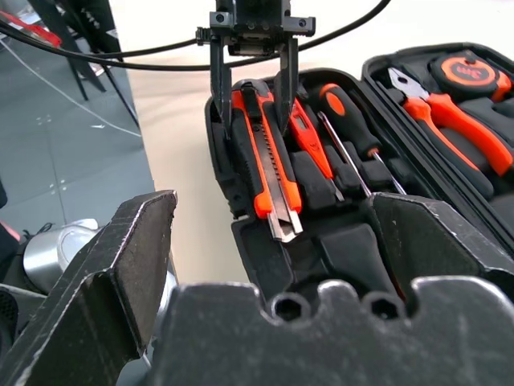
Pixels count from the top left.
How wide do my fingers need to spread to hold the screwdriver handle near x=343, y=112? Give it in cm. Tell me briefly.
Around 2.5 centimetres, I'd say.
